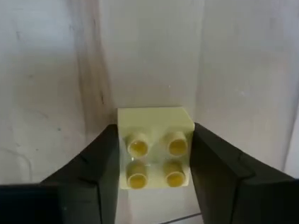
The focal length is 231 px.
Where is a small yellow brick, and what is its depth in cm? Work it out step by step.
Position in the image: (157, 145)
Edge pixels: (155, 107), (157, 187)
Apparent size = sqrt((157 - 155)**2 + (187 - 107)**2) = 80 px
Actual size ~ 3.6 cm
Distance = focal length * actual size / apparent size = 231 * 3.6 / 80 = 10.4 cm
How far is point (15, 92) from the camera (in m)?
0.111
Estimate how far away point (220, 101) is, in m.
0.122
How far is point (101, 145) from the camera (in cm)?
8.1
